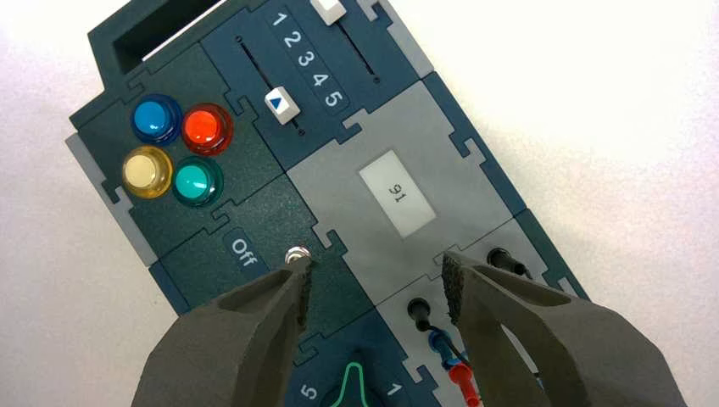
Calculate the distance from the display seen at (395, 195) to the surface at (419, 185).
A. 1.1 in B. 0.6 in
B
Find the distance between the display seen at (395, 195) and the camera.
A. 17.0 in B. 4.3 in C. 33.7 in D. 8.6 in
D
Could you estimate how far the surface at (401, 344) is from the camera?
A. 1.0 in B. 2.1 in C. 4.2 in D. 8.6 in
D
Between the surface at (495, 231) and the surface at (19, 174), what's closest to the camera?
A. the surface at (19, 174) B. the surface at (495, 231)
B
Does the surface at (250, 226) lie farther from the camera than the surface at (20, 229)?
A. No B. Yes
A
